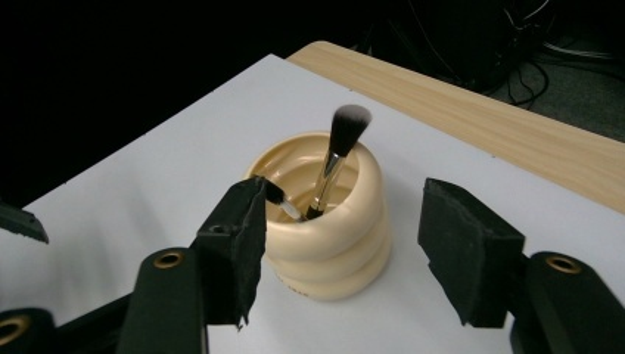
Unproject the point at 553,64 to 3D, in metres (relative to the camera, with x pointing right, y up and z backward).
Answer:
(1.029, 0.485, -1.347)

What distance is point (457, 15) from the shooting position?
1.182 metres

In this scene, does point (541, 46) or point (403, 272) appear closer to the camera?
point (403, 272)

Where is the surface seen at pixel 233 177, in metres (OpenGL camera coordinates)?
(-0.091, 0.001, -0.375)

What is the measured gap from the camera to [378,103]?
0.394m

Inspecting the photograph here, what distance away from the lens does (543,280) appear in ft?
0.199

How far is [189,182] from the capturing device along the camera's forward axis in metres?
0.390

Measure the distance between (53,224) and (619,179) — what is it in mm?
616

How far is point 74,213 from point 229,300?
0.443 meters

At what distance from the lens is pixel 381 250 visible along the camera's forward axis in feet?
0.781

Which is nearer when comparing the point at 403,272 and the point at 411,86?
the point at 403,272

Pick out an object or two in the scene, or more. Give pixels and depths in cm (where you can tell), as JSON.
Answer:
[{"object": "taller brush", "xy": [335, 158], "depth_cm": 21.4}, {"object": "shorter dark-tipped brush", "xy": [277, 199]}]

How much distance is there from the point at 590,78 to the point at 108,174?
64.47 inches

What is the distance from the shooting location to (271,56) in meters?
0.544

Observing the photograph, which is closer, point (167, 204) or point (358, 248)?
point (358, 248)

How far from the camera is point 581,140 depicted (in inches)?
12.40

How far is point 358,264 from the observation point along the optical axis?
0.218 m

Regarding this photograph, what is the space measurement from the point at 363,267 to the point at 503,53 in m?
1.397
